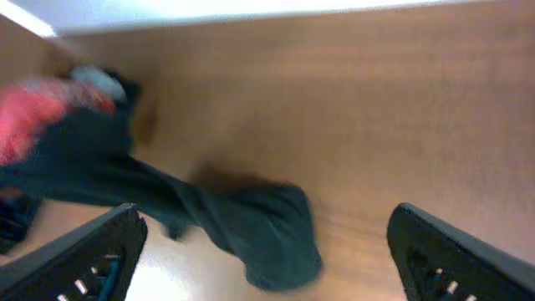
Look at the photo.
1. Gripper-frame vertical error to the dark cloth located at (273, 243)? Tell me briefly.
It's 22.8 cm down in the gripper's frame.
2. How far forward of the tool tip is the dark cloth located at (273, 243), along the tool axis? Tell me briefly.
I'd say 24.2 cm.
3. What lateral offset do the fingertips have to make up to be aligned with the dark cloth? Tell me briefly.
Estimate: 1.1 cm right.
